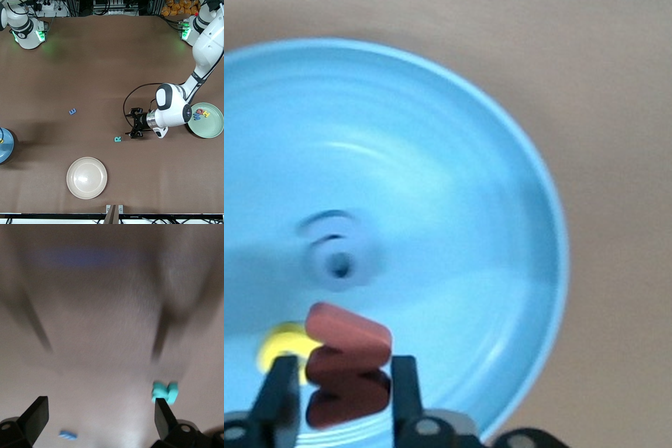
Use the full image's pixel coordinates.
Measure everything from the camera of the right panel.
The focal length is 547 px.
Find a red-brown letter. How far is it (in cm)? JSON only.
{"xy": [346, 358], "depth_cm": 14.5}
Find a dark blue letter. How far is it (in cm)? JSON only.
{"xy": [337, 255], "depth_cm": 22.1}
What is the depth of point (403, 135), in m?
0.215
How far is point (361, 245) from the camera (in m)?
0.218
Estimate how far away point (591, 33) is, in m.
0.225
